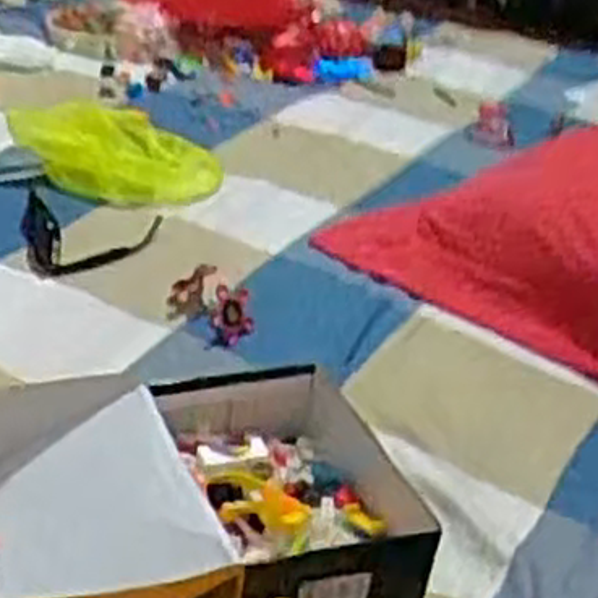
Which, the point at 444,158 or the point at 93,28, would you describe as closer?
the point at 444,158

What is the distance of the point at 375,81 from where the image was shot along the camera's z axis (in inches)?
63.97

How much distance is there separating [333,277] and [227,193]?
0.605 feet

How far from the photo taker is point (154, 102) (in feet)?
4.669

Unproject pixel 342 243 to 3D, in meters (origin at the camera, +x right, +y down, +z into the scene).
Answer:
(0.043, -0.055, 1.214)

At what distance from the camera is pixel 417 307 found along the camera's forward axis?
1114mm

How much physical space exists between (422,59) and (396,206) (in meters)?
0.476

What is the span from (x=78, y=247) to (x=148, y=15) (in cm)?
58.5

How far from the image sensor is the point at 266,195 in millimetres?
1269

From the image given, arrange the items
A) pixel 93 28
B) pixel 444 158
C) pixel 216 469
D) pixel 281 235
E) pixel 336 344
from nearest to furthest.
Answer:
pixel 216 469
pixel 336 344
pixel 281 235
pixel 444 158
pixel 93 28

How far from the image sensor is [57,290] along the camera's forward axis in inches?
42.61

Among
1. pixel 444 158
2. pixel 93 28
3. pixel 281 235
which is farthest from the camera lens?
pixel 93 28

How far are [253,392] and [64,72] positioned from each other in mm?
793

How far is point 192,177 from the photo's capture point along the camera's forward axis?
1.305 m

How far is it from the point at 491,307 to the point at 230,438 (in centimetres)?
33.7

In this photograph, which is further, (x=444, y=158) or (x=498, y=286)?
(x=444, y=158)

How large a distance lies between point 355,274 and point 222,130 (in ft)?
1.101

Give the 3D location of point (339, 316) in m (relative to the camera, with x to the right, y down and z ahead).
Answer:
(0.036, 0.016, 1.098)

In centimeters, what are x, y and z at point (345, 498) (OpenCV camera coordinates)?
(3.2, 13.7, 84.3)

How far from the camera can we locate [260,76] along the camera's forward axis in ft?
5.243

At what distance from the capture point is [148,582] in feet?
2.234

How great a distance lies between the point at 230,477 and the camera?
2.703 ft

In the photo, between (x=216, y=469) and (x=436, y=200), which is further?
(x=436, y=200)
